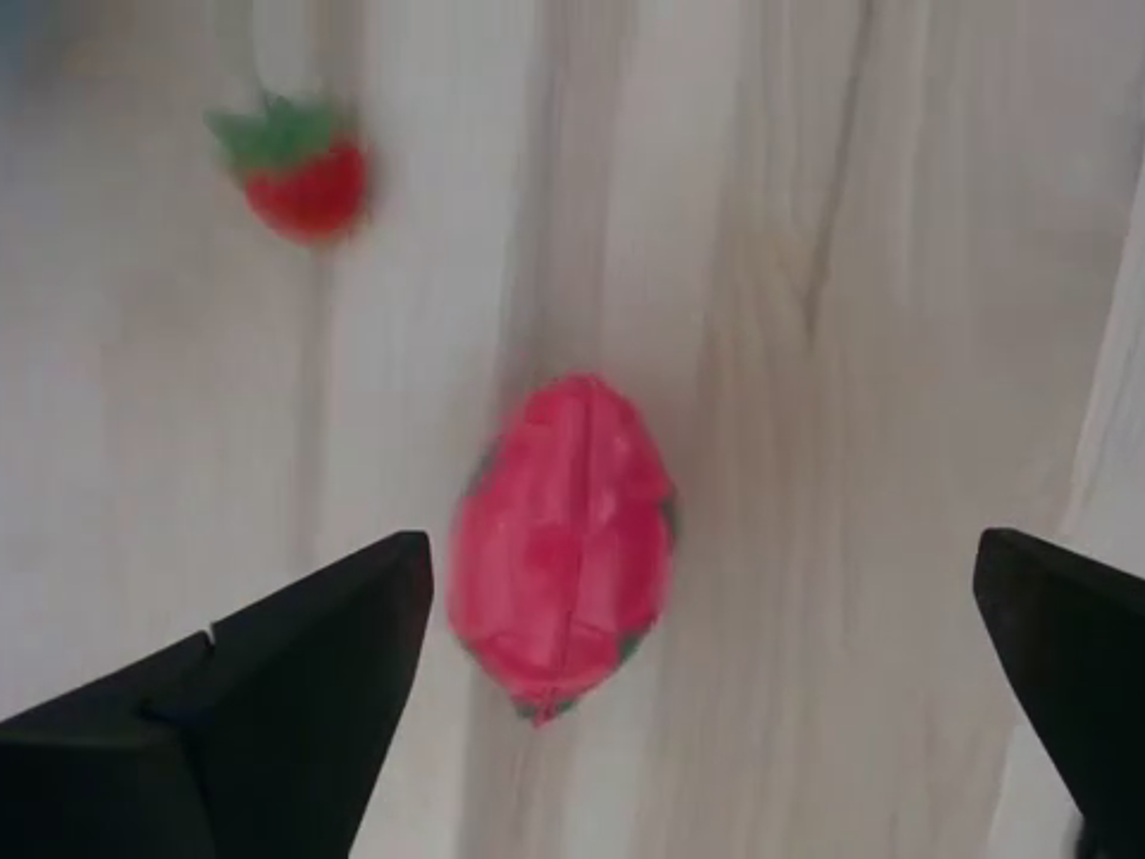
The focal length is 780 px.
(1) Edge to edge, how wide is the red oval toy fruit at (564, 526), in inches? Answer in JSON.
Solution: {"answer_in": 1.8}
